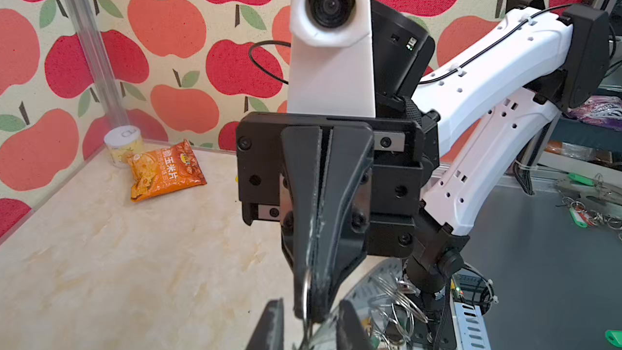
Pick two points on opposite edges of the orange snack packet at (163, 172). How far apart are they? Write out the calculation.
Physical size: about 9.8 cm
Edges: (158, 150), (169, 192)
Apparent size = sqrt((169 - 158)^2 + (192 - 150)^2) = 43 px
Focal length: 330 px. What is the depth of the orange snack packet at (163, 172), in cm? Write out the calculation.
Distance = focal length * physical size / apparent size = 330 * 9.8 / 43 = 75.2 cm
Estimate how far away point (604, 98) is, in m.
0.75
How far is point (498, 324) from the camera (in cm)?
49.4
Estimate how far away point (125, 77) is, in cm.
83.5
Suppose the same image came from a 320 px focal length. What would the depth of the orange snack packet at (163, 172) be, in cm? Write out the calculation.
Distance = focal length * physical size / apparent size = 320 * 9.8 / 43 = 72.9 cm
